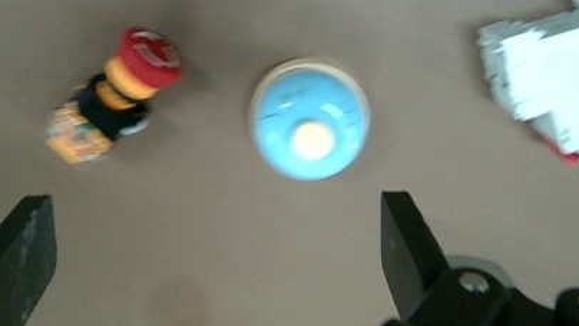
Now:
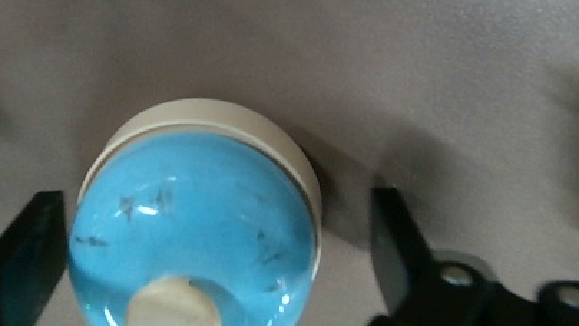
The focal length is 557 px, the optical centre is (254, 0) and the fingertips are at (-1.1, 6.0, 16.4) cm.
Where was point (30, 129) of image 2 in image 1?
[222, 85]
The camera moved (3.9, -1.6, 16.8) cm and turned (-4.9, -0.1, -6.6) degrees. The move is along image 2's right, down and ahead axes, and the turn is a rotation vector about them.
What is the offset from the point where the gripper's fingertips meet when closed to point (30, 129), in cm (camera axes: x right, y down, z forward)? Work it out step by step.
In image 1: (222, 85)
Lens distortion: small
With the camera's turn undone = (222, 85) rotated by (4.9, 0.1, 6.6) degrees = (217, 33)
Disparity in x = 217 − 30 = 187 px
Pixels from centre = 217 − 254 = -37 px
Depth = (focal length × move right − pixels from centre × move ahead) / disparity = (557 × 3.9 − (-37) × 16.8) / 187 = (2172.3 − (-621.6)) / 187 = 2793.9 / 187 = 14.9 cm
Right of the camera = (x − centre x) × depth / focal length = (30 − 254) × 14.9 / 557 = -6.0 cm
Down from the camera = (y − centre y) × depth / focal length = (129 − 0) × 14.9 / 557 = 3.5 cm
From the fingertips = (right, down, depth) − fingertips = (-6.0, 3.5, 14.9) − (-1.1, 6.0, 16.4) = (-4.9, -2.5, -1.5) cm
Between the fingers? no
